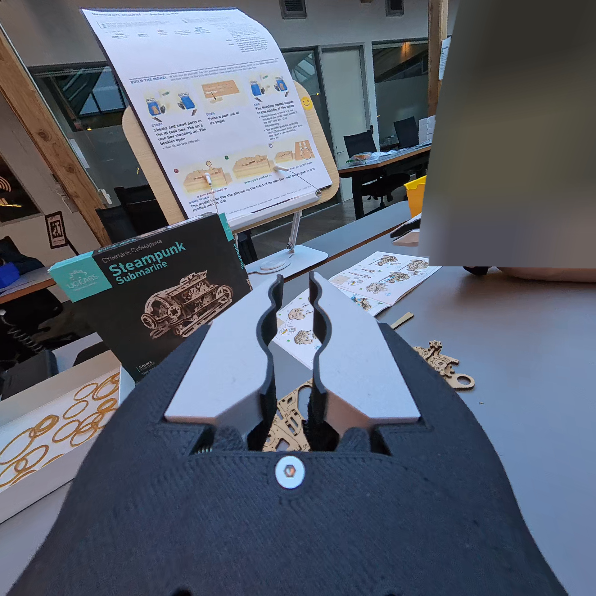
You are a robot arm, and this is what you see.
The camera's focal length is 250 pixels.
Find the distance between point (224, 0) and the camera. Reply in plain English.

3193 mm from the camera.

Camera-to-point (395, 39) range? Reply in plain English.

The camera is 4566 mm from point (395, 39).

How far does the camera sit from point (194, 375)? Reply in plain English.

That's 75 mm.

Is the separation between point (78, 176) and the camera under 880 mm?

No

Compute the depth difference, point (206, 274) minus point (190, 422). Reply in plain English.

Around 283 mm deeper.

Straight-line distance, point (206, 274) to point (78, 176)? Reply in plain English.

About 2526 mm, straight-line.

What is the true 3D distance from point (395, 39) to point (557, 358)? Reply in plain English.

roughly 6641 mm

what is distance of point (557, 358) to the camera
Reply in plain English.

Approximately 225 mm.

